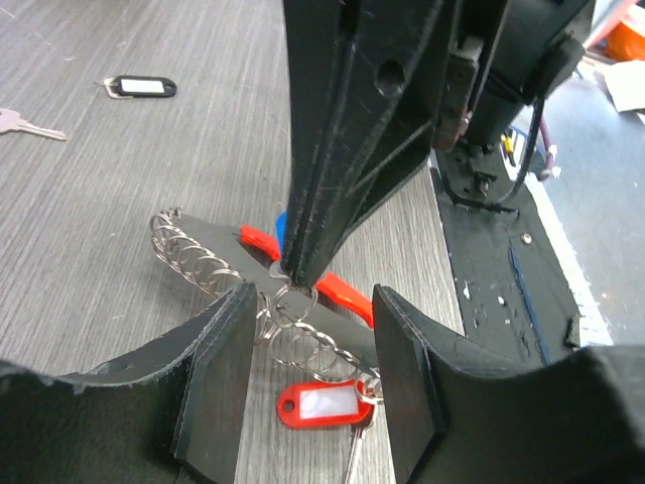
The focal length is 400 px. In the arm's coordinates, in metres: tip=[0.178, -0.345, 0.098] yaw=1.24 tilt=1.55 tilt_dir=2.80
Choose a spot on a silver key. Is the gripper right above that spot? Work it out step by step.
Silver key: pixel (12, 121)
Where the gripper would land: (284, 363)
Offset right in the image ≈ -0.192 m
Offset up in the image ≈ 0.152 m
Image right, in the arm's axes = (cos(yaw), sin(yaw)) = (cos(1.24), sin(1.24)) = (0.325, 0.946)
Image up, in the arm's axes = (-sin(yaw), cos(yaw)) = (-0.946, 0.325)
Move = offset right · image right + offset up · image up = -0.192 · (0.325, 0.946) + 0.152 · (-0.946, 0.325) = (-0.206, -0.132) m
Goal = tip + move = (0.178, -0.345) + (-0.206, -0.132) = (-0.028, -0.477) m
Distance to move = √((-0.206)² + (-0.132)²) = 0.245 m
Lined up (within 0.02 m)? 0.245 ≥ 0.02, so no
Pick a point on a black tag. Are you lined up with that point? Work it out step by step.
Black tag: pixel (133, 86)
Where the gripper would land: (284, 363)
Offset right in the image ≈ -0.133 m
Offset up in the image ≈ 0.214 m
Image right, in the arm's axes = (cos(yaw), sin(yaw)) = (cos(1.24), sin(1.24)) = (0.325, 0.946)
Image up, in the arm's axes = (-sin(yaw), cos(yaw)) = (-0.946, 0.325)
Move = offset right · image right + offset up · image up = -0.133 · (0.325, 0.946) + 0.214 · (-0.946, 0.325) = (-0.246, -0.056) m
Goal = tip + move = (0.178, -0.345) + (-0.246, -0.056) = (-0.068, -0.401) m
Distance to move = √((-0.246)² + (-0.056)²) = 0.252 m
Lined up (within 0.02 m)? 0.252 ≥ 0.02, so no
